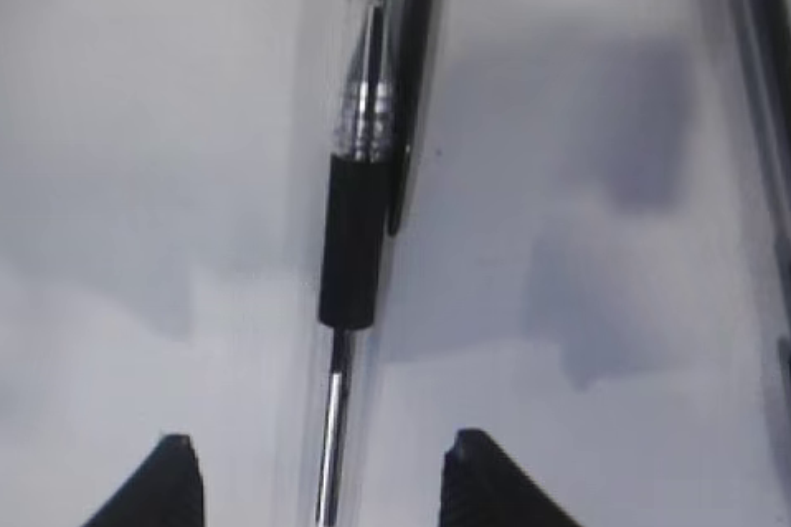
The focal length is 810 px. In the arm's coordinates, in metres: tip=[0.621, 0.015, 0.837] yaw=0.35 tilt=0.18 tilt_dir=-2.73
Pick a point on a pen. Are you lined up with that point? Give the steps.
Pen: at (354, 235)
Going straight down, the gripper lands at: (345, 346)
Offset right in the image ≈ 0.002 m
Offset up in the image ≈ 0.025 m
Image right, in the arm's axes = (cos(yaw), sin(yaw)) = (cos(0.35), sin(0.35)) = (0.939, 0.343)
Image up, in the arm's axes = (-sin(yaw), cos(yaw)) = (-0.343, 0.939)
Move = offset right · image right + offset up · image up = 0.002 · (0.939, 0.343) + 0.025 · (-0.343, 0.939) = (-0.007, 0.024) m
Goal = tip + move = (0.621, 0.015) + (-0.007, 0.024) = (0.614, 0.039) m
Length of the move = √((-0.007)² + 0.024²) = 0.025 m
Lined up (within 0.02 m)? 0.025 ≥ 0.02, so no
